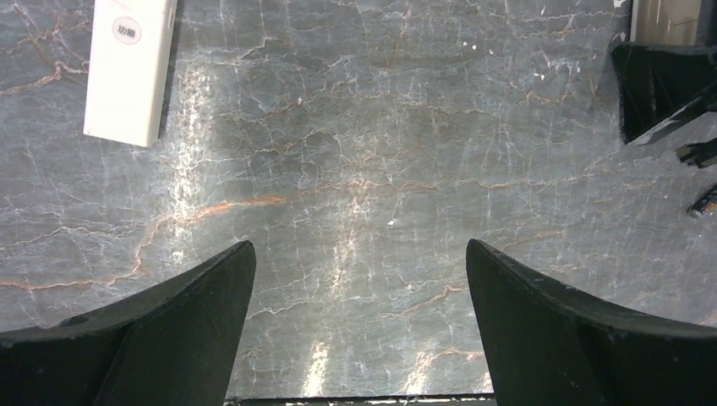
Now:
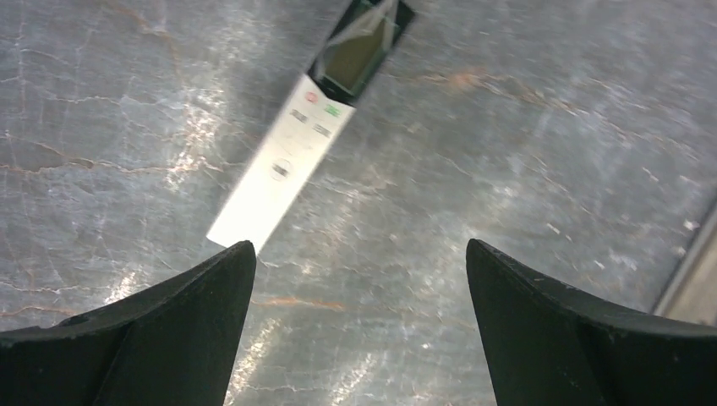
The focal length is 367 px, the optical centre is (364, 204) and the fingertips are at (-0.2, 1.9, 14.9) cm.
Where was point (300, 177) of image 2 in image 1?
[152, 43]
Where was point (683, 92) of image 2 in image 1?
out of view
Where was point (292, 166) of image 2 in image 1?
[138, 24]
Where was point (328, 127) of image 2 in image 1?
out of view
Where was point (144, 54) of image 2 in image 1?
out of view
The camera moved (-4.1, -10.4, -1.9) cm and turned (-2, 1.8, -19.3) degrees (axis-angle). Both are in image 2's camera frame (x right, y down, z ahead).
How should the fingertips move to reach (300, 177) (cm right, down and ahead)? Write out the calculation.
Match in image 1: (152, 43)
Lens distortion: small
With the camera's turn undone = (152, 43) rotated by (2, -1.8, 19.3) degrees = (202, -41)
Shift in y = -41 - 177 = -218 px
Pixels from centre = -41 - 204 = -245 px
Depth = (focal length * move down - pixels from centre * move ahead) / shift = (367 * (-10.4) - (-245) * (-1.9)) / (-218) = (-3816.8 - 465.5) / (-218) = -4282.3 / (-218) = 19.6 cm
Right of the camera = (x - centre x) * depth / focal length = (300 - 364) * 19.6 / 367 = -3.4 cm
Down from the camera = (y - centre y) * depth / focal length = (177 - 204) * 19.6 / 367 = -1.4 cm
From the fingertips = (right, down, depth) - fingertips = (-3.4, -1.4, 19.6) - (-0.2, 1.9, 14.9) = (-3.2, -3.3, 4.7) cm
Is that point where the fingertips would close? no
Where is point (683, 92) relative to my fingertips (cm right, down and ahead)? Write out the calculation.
Match in image 1: out of view, so can't triangulate
Estimated depth ~ 23.3 cm
Right of the camera ~ 20.6 cm
Down from the camera ~ -7.2 cm
From the fingertips = (right, down, depth) - fingertips = (20.6, -7.2, 23.3) - (-0.2, 1.9, 14.9) = (20.8, -9.1, 8.4) cm
Is that point where the fingertips would close? no
